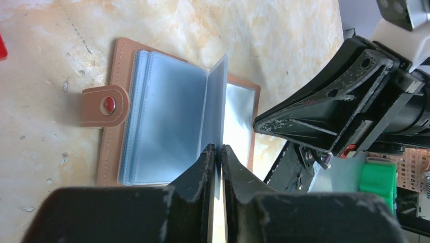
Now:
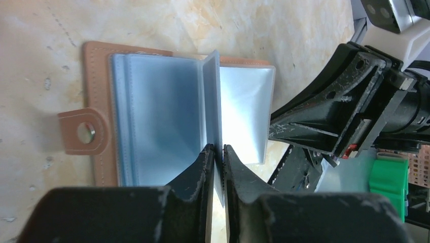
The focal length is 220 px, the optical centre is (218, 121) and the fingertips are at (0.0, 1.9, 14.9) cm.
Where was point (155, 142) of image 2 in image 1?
[159, 137]
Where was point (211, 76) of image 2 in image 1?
[218, 79]
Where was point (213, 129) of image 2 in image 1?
[213, 131]
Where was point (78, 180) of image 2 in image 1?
[90, 175]
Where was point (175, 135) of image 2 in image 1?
[178, 135]
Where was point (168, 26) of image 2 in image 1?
[172, 35]
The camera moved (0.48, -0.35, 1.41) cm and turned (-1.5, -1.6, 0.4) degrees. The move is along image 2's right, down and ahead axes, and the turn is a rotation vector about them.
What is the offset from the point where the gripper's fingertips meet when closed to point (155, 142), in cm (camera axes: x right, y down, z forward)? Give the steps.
In image 1: (159, 137)
Lens distortion: small
With the camera's turn undone = (159, 137) rotated by (1.5, 1.6, -0.4) degrees = (166, 132)
Disparity in x = 166 − 155 = 11 px
Pixels from centre = 166 − 218 = -52 px
Depth = (focal length × move right − pixels from centre × move ahead) / disparity = (220 × 0.48 − (-52) × 1.41) / 11 = (105.6 − (-73.32)) / 11 = 178.92 / 11 = 16.3 cm
Right of the camera = (x − centre x) × depth / focal length = (155 − 218) × 16.3 / 220 = -4.7 cm
Down from the camera = (y − centre y) × depth / focal length = (142 − 121) × 16.3 / 220 = 1.6 cm
From the fingertips = (right, down, depth) − fingertips = (-4.7, 1.6, 16.3) − (0.0, 1.9, 14.9) = (-4.7, -0.3, 1.4) cm
Between the fingers? maybe
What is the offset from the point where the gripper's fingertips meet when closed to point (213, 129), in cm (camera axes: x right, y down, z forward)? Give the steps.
In image 1: (213, 131)
Lens distortion: small
With the camera's turn undone = (213, 131) rotated by (1.5, 1.6, -0.4) degrees = (219, 125)
Disparity in x = 219 − 213 = 6 px, too small to triangulate
Estimated depth ≈ 15.1 cm
Right of the camera = (x − centre x) × depth / focal length = (213 − 218) × 15.1 / 220 = -0.3 cm
Down from the camera = (y − centre y) × depth / focal length = (129 − 121) × 15.1 / 220 = 0.5 cm
From the fingertips = (right, down, depth) − fingertips = (-0.3, 0.5, 15.1) − (0.0, 1.9, 14.9) = (-0.3, -1.4, 0.2) cm
Between the fingers? maybe
